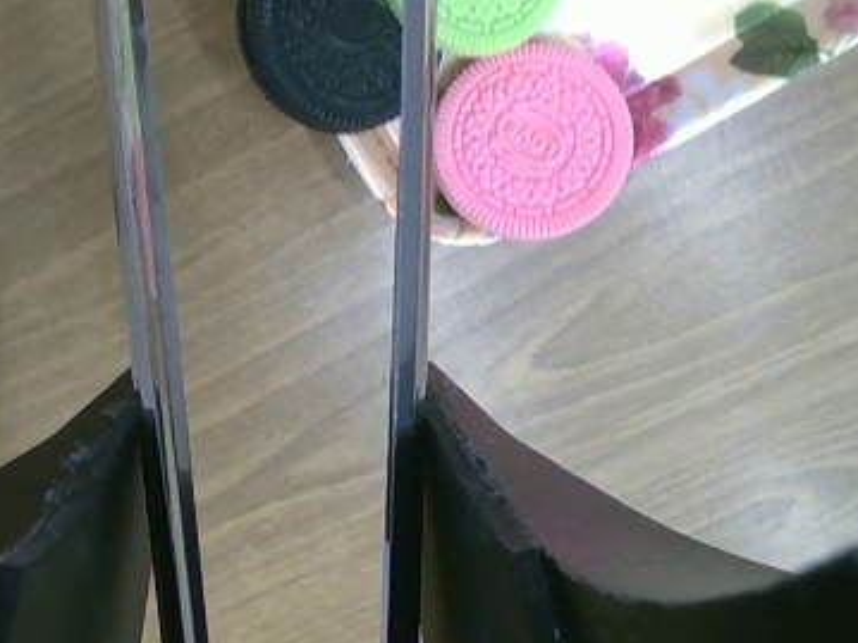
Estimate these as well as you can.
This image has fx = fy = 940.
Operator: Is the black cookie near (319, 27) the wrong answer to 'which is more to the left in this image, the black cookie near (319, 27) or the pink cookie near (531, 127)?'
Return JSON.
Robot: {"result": "no"}
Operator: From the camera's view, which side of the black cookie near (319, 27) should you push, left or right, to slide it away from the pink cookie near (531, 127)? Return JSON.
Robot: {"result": "right"}
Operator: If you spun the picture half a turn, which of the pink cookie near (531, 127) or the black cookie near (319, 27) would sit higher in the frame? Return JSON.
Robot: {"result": "the pink cookie"}
